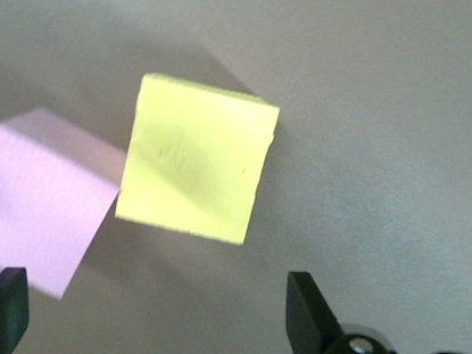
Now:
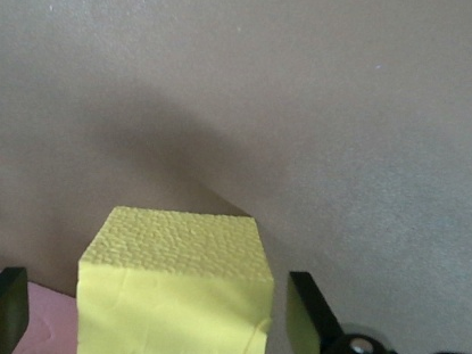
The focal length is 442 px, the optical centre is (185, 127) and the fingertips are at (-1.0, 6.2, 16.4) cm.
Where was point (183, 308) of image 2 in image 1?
[211, 118]
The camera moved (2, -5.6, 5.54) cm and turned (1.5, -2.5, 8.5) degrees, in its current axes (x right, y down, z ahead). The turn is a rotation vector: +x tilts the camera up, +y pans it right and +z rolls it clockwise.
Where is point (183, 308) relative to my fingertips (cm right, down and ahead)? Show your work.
In image 1: (211, 118)
Lens distortion: small
Corrected for the turn = (211, 118) rotated by (-1.5, 2.5, -8.5) degrees = (230, 124)
Disparity in y = 124 − 308 = -184 px
Pixels from centre = 124 − 127 = -3 px
Depth = (focal length × move down − pixels from centre × move ahead) / disparity = (442 × (-5.6) − (-3) × 5.54) / (-184) = (-2475.2 − (-16.62)) / (-184) = -2458.58 / (-184) = 13.4 cm
Right of the camera = (x − centre x) × depth / focal length = (183 − 185) × 13.4 / 442 = -0.1 cm
Down from the camera = (y − centre y) × depth / focal length = (308 − 127) × 13.4 / 442 = 5.5 cm
From the fingertips = (right, down, depth) − fingertips = (-0.1, 5.5, 13.4) − (-1.0, 6.2, 16.4) = (0.9, -0.7, -3.0) cm
Would the fingertips close on that exact spot? maybe
